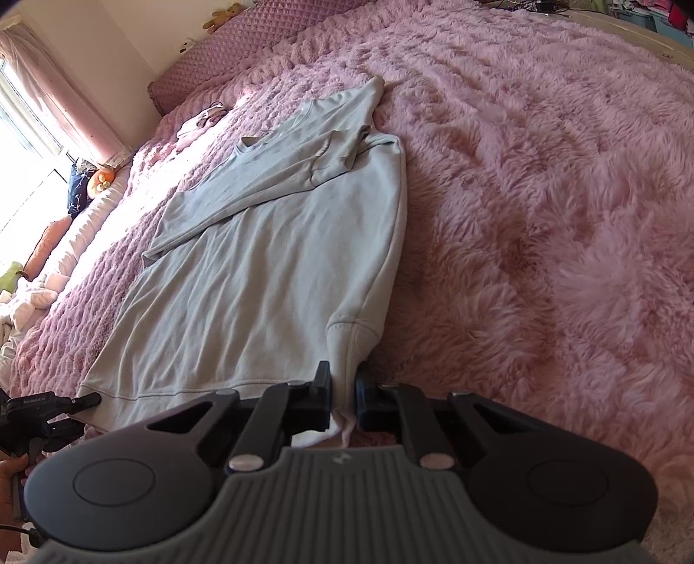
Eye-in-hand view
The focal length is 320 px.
Q: What distance is there between the spot at pixel (x=405, y=297) and the sweatshirt at pixel (x=269, y=268), in inches?
A: The estimated distance from the sweatshirt at pixel (x=269, y=268) to the spot at pixel (x=405, y=297) is 5.6 inches.
Q: Not the pixel distance, the real one: how far is the spot at pixel (x=594, y=166) from the spot at pixel (x=302, y=469), in inches?
A: The spot at pixel (x=594, y=166) and the spot at pixel (x=302, y=469) are 9.6 inches apart.
